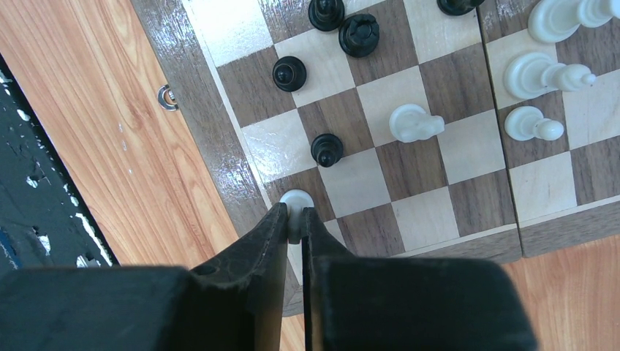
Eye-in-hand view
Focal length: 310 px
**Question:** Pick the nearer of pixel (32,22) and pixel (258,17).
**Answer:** pixel (258,17)

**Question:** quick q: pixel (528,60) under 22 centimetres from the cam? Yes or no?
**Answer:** yes

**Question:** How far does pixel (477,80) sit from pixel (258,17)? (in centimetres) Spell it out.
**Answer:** ten centimetres

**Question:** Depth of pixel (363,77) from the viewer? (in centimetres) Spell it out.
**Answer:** fifteen centimetres

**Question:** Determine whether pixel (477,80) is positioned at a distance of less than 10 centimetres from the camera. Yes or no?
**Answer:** no

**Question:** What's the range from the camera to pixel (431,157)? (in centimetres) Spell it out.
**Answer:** fifteen centimetres

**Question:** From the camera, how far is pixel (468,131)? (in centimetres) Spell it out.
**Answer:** fifteen centimetres

